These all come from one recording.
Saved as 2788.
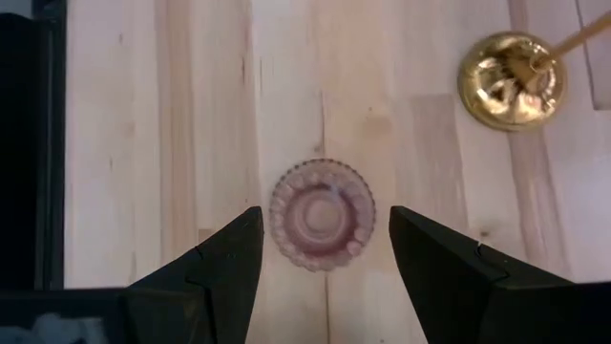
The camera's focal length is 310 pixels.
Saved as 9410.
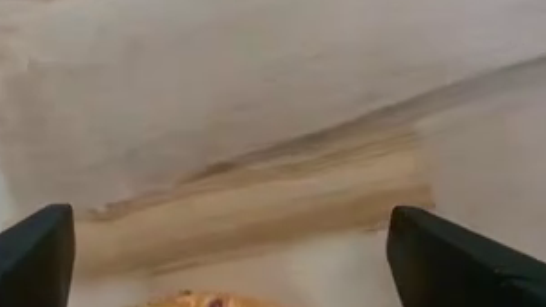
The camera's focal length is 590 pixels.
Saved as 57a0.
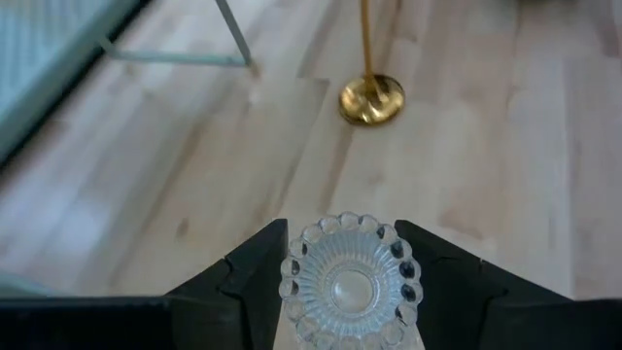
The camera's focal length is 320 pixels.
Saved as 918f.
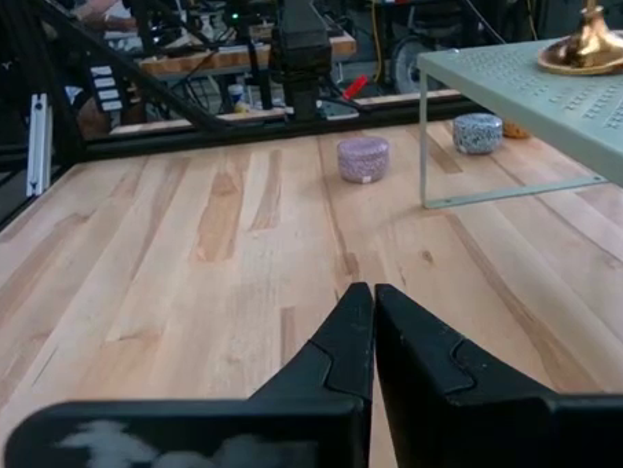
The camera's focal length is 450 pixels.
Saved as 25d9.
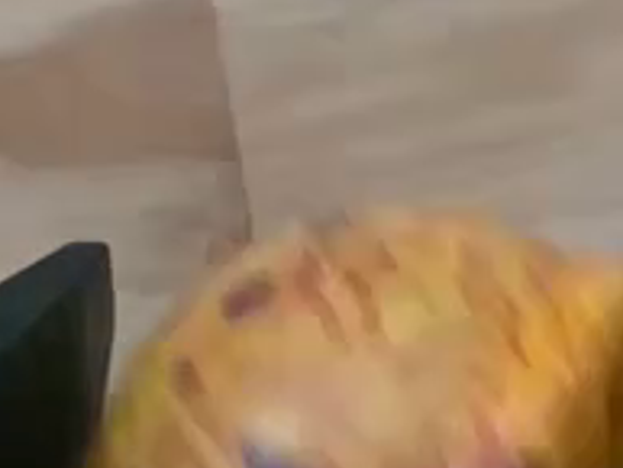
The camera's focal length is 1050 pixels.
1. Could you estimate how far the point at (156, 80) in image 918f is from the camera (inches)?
Maybe 25.9 in.
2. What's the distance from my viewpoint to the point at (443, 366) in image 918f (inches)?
About 2.6 in.
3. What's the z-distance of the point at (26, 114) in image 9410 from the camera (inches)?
That's 4.7 in.
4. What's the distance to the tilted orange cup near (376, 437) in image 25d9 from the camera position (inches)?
The camera is 3.2 in from the tilted orange cup near (376, 437) in image 25d9.
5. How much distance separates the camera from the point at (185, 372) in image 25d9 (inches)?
It's about 3.5 in away.
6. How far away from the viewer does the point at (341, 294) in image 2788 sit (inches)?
About 7.9 in from the camera.
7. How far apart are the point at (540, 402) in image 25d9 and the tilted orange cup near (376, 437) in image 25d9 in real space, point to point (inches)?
It's about 0.5 in.
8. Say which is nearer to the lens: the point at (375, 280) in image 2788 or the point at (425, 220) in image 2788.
Closer: the point at (425, 220) in image 2788
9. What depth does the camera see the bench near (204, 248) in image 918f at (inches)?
Its depth is about 17.2 in.
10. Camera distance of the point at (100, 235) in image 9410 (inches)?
It's about 4.8 in away.
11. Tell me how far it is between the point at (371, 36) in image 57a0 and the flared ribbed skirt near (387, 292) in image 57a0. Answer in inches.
15.0 in or so.
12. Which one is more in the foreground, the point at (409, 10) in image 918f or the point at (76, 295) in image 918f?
I'd say the point at (76, 295) in image 918f.
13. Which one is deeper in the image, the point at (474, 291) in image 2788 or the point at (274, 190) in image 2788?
The point at (274, 190) in image 2788 is the farther one.
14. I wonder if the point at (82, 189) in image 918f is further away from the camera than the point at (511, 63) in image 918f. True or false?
true
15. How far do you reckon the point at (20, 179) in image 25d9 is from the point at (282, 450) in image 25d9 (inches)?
2.9 in or so.
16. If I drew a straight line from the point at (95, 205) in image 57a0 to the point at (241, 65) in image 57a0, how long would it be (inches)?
About 9.3 in, straight-line.
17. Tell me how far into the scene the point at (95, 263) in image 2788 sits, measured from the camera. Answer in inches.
That's 8.3 in.
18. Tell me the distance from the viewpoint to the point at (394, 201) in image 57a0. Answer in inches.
11.3 in from the camera.
